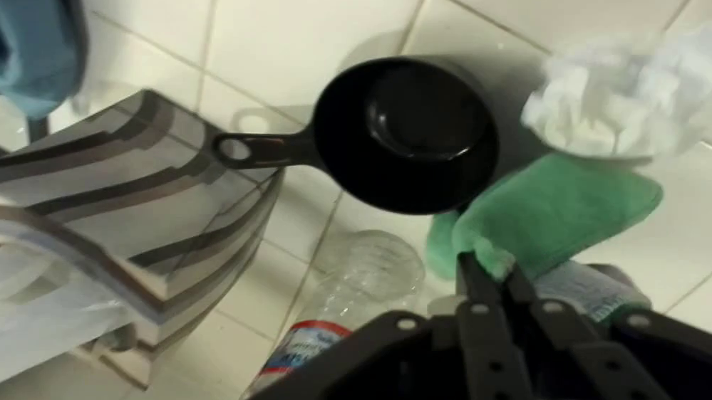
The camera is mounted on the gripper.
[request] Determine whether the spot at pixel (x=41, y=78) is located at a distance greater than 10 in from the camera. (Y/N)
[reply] Y.
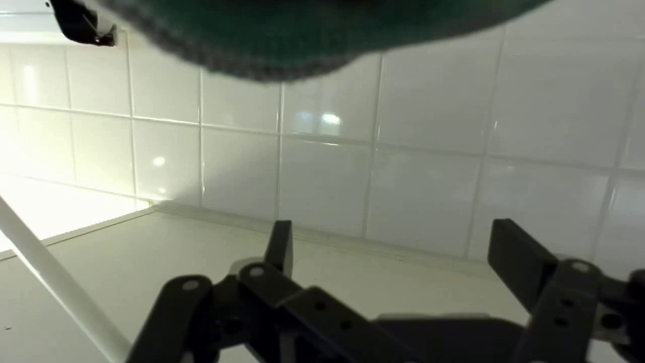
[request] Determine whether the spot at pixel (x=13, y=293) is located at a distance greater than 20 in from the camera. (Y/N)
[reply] N.
